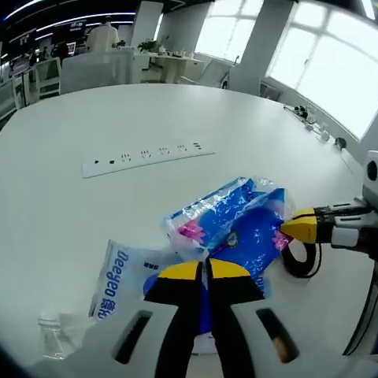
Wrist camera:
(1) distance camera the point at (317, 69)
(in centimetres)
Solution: The point at (317, 69) sits about 126.0 centimetres away.
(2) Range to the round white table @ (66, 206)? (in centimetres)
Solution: 21.3 centimetres.
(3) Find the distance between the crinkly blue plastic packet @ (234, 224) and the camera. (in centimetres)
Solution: Somewhere near 15.8 centimetres.
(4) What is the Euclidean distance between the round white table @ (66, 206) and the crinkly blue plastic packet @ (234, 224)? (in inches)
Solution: Around 9.8 inches, point to point.
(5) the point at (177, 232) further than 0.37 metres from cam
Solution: no
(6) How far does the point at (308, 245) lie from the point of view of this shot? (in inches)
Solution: The camera is 9.5 inches from the point at (308, 245).
